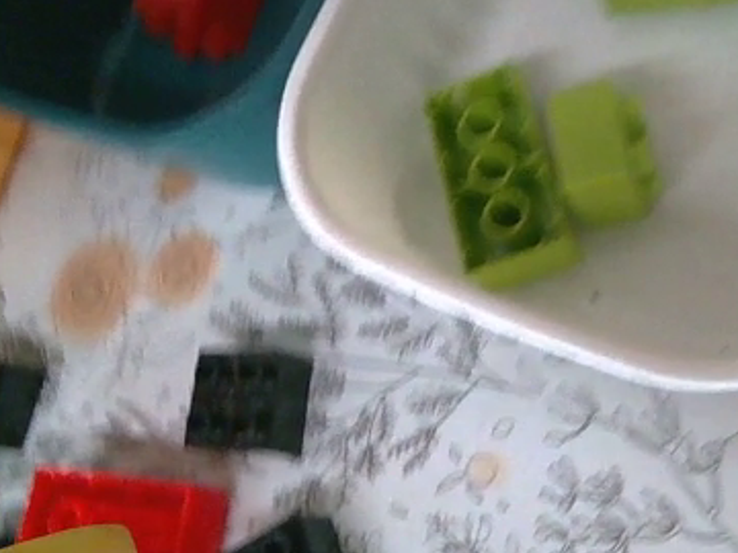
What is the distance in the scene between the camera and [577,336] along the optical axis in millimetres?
166

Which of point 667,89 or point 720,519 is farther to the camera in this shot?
point 667,89

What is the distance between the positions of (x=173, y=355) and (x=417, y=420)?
99 mm

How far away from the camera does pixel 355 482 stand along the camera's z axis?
0.817 feet

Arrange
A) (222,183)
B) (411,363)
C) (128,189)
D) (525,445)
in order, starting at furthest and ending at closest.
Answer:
1. (128,189)
2. (222,183)
3. (411,363)
4. (525,445)

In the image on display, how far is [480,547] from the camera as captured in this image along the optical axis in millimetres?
226

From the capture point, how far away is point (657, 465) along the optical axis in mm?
211

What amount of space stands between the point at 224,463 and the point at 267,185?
0.310ft

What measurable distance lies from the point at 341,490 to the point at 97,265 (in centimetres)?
14.1

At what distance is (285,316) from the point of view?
0.279m

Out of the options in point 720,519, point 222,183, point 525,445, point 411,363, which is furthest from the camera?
point 222,183

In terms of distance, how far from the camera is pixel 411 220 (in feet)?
0.846

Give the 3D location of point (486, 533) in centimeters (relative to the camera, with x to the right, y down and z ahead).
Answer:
(3.4, 7.3, 22.6)

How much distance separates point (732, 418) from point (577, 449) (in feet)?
0.141

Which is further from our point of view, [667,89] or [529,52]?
[529,52]

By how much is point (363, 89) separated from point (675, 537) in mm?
153

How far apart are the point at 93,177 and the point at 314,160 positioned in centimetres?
15.9

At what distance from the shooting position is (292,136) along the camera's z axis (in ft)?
0.704

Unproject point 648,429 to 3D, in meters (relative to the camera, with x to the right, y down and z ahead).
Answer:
(0.077, 0.042, 0.215)

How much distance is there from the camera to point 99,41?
0.347 meters

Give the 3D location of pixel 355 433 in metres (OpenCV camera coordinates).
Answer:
(-0.004, 0.049, 0.254)

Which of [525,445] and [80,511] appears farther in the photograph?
[80,511]

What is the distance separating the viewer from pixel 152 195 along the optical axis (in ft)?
1.060
